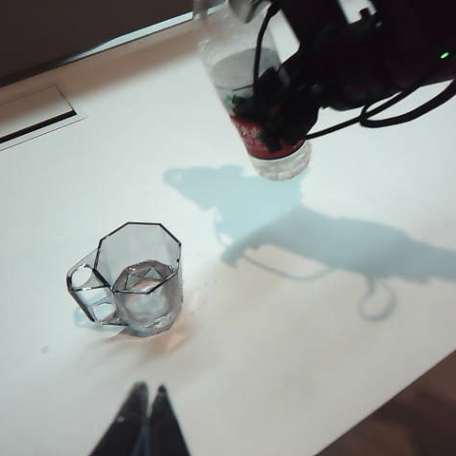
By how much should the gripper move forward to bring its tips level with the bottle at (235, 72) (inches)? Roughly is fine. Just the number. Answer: 12
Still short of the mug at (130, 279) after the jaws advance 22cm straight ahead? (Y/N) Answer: Y.
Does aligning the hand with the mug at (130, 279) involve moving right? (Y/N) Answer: N.
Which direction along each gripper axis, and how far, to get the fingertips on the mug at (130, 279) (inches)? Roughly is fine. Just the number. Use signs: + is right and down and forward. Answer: [-2, 8, 13]
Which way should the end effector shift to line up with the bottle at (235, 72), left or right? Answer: right
